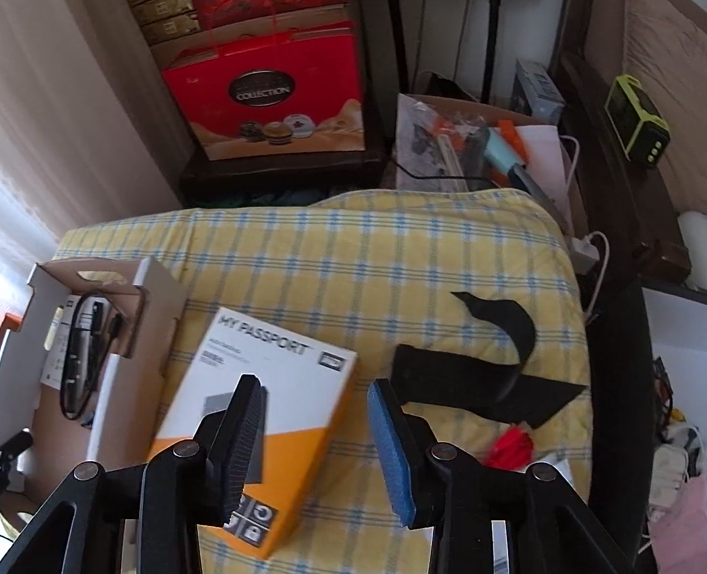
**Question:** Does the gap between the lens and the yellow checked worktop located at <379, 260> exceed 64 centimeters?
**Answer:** no

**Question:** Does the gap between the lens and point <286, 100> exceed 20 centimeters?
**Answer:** yes

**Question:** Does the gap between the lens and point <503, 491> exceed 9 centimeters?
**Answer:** no

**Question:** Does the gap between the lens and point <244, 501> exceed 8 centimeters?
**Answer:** yes

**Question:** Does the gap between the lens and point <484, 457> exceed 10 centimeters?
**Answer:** yes

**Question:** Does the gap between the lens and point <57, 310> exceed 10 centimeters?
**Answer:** yes

